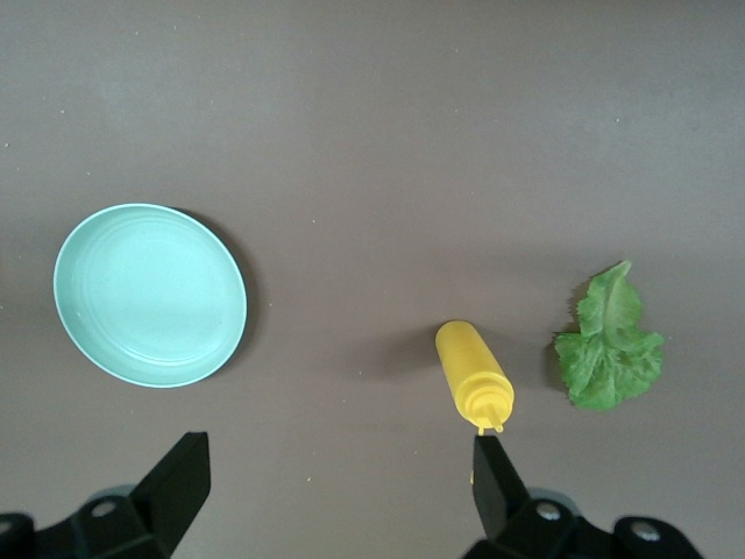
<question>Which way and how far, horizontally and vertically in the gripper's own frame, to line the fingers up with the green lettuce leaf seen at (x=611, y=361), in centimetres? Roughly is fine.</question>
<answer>Move 27 cm right and 7 cm down.</answer>
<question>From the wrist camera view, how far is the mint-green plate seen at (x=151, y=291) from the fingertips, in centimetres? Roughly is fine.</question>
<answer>39 cm from the fingertips.</answer>
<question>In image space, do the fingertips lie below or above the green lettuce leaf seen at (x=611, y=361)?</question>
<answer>The fingertips appear below the green lettuce leaf seen at (x=611, y=361) in the camera image.</answer>
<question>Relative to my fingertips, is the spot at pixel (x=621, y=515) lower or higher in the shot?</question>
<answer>The spot at pixel (x=621, y=515) is lower in the shot.</answer>
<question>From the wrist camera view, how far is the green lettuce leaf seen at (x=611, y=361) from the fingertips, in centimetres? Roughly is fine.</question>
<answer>42 cm from the fingertips.</answer>
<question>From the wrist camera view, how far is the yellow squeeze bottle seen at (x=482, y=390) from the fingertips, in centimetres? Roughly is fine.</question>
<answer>21 cm from the fingertips.</answer>
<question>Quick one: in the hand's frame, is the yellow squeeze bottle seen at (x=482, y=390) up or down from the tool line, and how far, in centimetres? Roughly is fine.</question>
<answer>You'd move 5 cm down.</answer>
